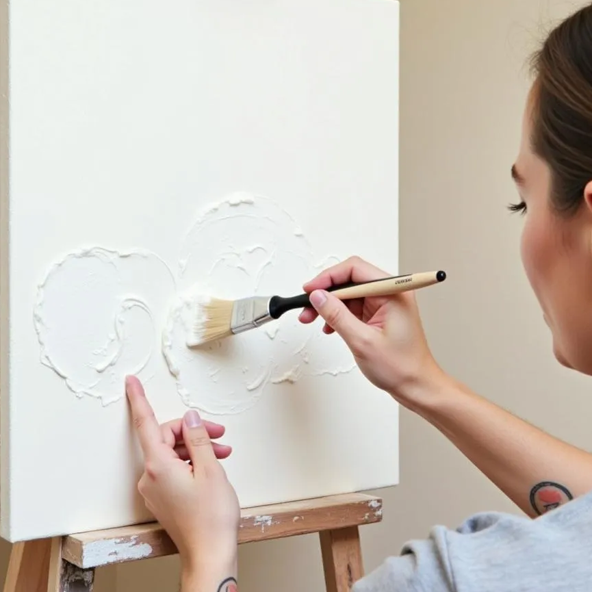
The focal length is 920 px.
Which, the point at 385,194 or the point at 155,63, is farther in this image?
the point at 385,194

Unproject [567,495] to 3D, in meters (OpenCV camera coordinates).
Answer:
(0.29, 0.21, 0.98)

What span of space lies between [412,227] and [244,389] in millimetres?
547

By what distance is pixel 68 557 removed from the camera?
970 mm

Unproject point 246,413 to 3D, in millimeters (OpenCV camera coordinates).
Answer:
(-59, 139, 1090)

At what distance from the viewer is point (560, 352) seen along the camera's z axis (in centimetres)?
79

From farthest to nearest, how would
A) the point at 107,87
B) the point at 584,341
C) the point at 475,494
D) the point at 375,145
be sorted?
the point at 475,494 → the point at 375,145 → the point at 107,87 → the point at 584,341

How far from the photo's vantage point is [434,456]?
148cm

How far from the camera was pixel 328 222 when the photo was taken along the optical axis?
1.16 m

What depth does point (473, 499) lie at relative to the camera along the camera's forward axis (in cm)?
141

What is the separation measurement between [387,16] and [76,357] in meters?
0.60

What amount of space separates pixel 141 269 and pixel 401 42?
732 mm

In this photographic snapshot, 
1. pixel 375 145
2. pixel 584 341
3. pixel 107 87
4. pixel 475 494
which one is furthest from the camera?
pixel 475 494

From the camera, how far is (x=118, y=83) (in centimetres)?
99

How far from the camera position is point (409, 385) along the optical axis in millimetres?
1065

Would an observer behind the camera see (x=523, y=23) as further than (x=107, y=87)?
Yes

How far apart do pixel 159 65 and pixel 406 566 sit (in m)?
0.63

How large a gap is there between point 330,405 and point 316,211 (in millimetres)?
246

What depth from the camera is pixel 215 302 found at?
106 cm

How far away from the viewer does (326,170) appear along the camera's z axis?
45.3 inches

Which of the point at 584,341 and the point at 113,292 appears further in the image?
the point at 113,292

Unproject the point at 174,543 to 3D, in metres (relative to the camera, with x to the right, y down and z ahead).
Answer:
(-0.13, 0.27, 0.99)

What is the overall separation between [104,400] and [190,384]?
0.35 feet
